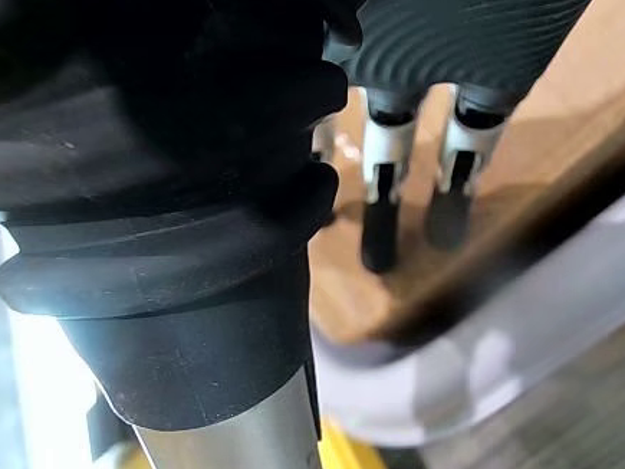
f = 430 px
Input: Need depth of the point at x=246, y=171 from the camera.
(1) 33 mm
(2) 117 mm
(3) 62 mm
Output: (3) 62 mm
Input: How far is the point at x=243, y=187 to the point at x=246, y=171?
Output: 2 mm
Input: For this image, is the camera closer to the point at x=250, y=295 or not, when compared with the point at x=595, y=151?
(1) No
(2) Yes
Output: (2) Yes
